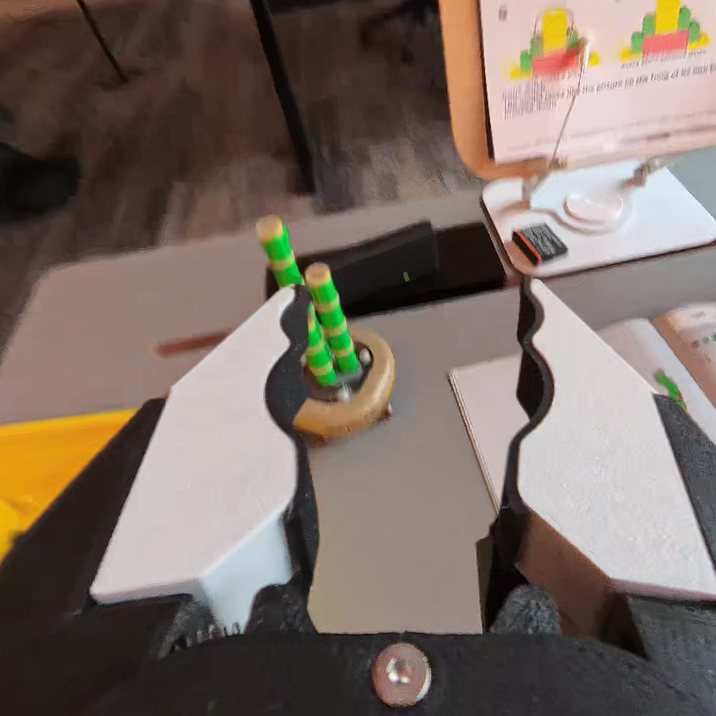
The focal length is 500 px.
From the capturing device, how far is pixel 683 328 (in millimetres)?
407

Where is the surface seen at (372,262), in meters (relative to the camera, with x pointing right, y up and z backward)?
(0.019, 0.096, -0.479)

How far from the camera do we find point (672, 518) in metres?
0.066

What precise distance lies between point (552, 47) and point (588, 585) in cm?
40.3

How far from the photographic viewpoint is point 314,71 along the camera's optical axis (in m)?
2.538

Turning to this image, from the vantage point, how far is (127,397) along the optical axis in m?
0.498

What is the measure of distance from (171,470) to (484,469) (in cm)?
33.4

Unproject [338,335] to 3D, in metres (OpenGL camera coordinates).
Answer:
(-0.010, 0.018, -0.364)

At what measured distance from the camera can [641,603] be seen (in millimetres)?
58

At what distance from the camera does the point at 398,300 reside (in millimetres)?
511

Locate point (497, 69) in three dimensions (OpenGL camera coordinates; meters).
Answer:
(0.108, 0.220, -0.353)

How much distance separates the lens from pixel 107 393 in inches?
19.92

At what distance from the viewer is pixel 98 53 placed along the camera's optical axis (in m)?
3.152

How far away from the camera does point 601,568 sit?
0.202 ft
